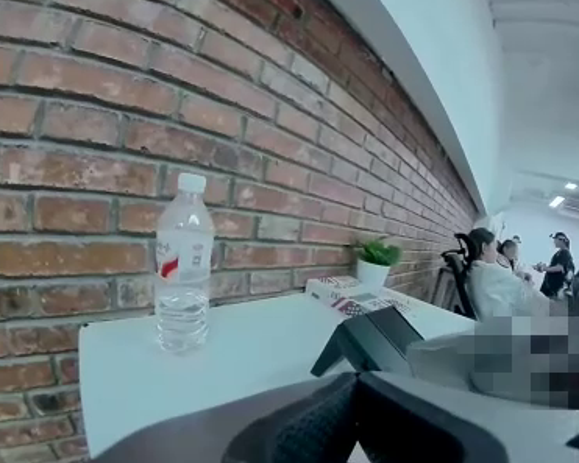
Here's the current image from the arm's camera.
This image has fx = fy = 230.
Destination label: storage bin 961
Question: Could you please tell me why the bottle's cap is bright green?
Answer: The cap is actually white.

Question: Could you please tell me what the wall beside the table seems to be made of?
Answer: Brick, with mortar joints

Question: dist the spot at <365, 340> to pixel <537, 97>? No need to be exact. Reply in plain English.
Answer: That's roughly 147 inches.

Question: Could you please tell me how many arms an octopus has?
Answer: An octopus has eight arms.

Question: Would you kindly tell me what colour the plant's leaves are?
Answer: The plant's leaves are green.

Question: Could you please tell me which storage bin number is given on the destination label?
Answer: The destination label gives storage bin 961.

